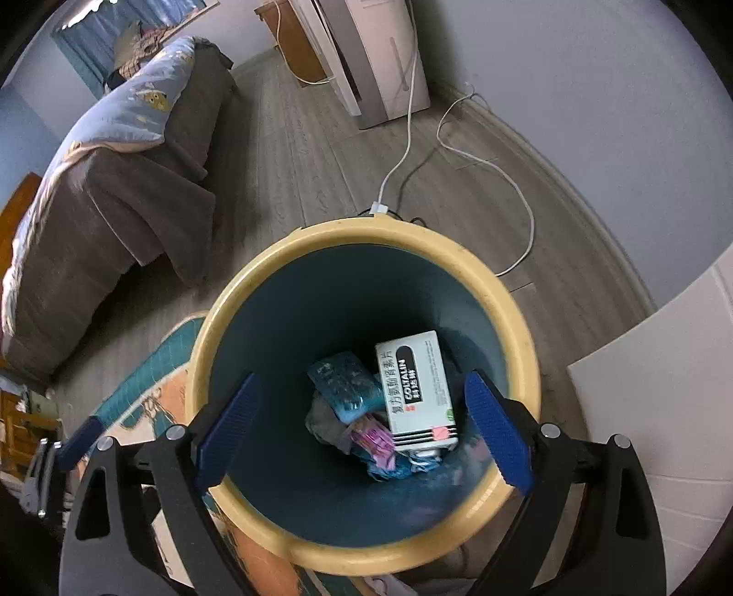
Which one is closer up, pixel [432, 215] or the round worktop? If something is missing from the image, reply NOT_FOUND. NOT_FOUND
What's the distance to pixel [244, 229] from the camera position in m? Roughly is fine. Pixel [244, 229] sits about 0.67 metres away.
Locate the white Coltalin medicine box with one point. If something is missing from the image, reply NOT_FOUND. [415, 390]
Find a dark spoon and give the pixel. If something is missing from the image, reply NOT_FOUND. NOT_FOUND
